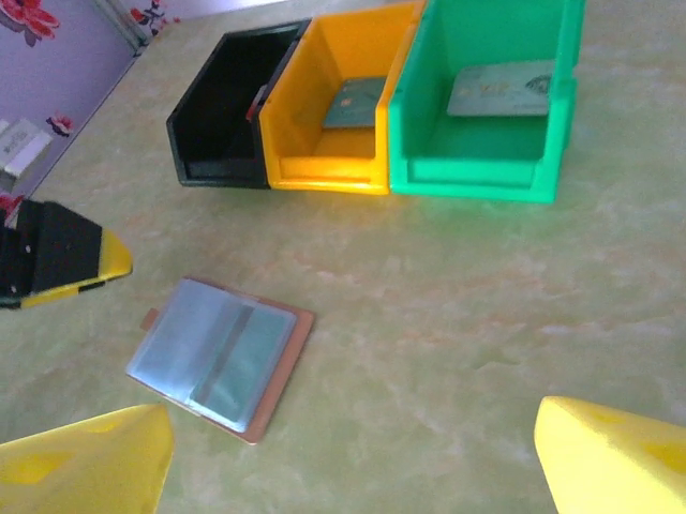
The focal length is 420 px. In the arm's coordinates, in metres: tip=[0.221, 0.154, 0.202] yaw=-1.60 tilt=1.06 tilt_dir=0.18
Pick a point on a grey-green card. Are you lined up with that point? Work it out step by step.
Grey-green card: pixel (502, 91)
Where the gripper would land if lowered vertically: (471, 490)
Error right in the picture: about 0.085 m
Error up in the picture: about 0.305 m
Picture right, in the arm's axes = (cos(yaw), sin(yaw)) = (cos(-1.60), sin(-1.60)) = (-0.029, -1.000)
Picture up, in the arm's axes = (-sin(yaw), cos(yaw)) = (1.000, -0.029)
Move = error right * picture right + error up * picture up = 0.085 * (-0.029, -1.000) + 0.305 * (1.000, -0.029) = (0.303, -0.094) m
New position = tip + move = (0.221, 0.154) + (0.303, -0.094) = (0.524, 0.060) m
Length of the move = sqrt(0.303^2 + (-0.094)^2) = 0.317 m
Lined up (within 0.02 m)? 0.317 >= 0.02, so no
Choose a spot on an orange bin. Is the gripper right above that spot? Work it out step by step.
Orange bin: pixel (322, 161)
Where the gripper would land if lowered vertically: (471, 490)
Error right in the picture: about -0.072 m
Error up in the picture: about 0.243 m
Picture right, in the arm's axes = (cos(yaw), sin(yaw)) = (cos(-1.60), sin(-1.60)) = (-0.029, -1.000)
Picture up, in the arm's axes = (-sin(yaw), cos(yaw)) = (1.000, -0.029)
Move = error right * picture right + error up * picture up = -0.072 * (-0.029, -1.000) + 0.243 * (1.000, -0.029) = (0.245, 0.065) m
New position = tip + move = (0.221, 0.154) + (0.245, 0.065) = (0.466, 0.219) m
Length of the move = sqrt(0.245^2 + 0.065^2) = 0.253 m
Lined up (within 0.02 m)? 0.253 >= 0.02, so no
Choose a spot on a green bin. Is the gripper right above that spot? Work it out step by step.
Green bin: pixel (472, 177)
Where the gripper would land if lowered vertically: (471, 490)
Error right in the picture: about 0.042 m
Error up in the picture: about 0.197 m
Picture right, in the arm's axes = (cos(yaw), sin(yaw)) = (cos(-1.60), sin(-1.60)) = (-0.029, -1.000)
Picture up, in the arm's axes = (-sin(yaw), cos(yaw)) = (1.000, -0.029)
Move = error right * picture right + error up * picture up = 0.042 * (-0.029, -1.000) + 0.197 * (1.000, -0.029) = (0.196, -0.048) m
New position = tip + move = (0.221, 0.154) + (0.196, -0.048) = (0.417, 0.106) m
Length of the move = sqrt(0.196^2 + (-0.048)^2) = 0.202 m
Lined up (within 0.02 m)? 0.202 >= 0.02, so no
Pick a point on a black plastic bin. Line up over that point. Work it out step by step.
Black plastic bin: pixel (214, 129)
Where the gripper would land if lowered vertically: (471, 490)
Error right in the picture: about -0.208 m
Error up in the picture: about 0.358 m
Picture right, in the arm's axes = (cos(yaw), sin(yaw)) = (cos(-1.60), sin(-1.60)) = (-0.029, -1.000)
Picture up, in the arm's axes = (-sin(yaw), cos(yaw)) = (1.000, -0.029)
Move = error right * picture right + error up * picture up = -0.208 * (-0.029, -1.000) + 0.358 * (1.000, -0.029) = (0.364, 0.198) m
New position = tip + move = (0.221, 0.154) + (0.364, 0.198) = (0.585, 0.352) m
Length of the move = sqrt(0.364^2 + 0.198^2) = 0.414 m
Lined up before the move (within 0.02 m)? 0.414 >= 0.02, so no
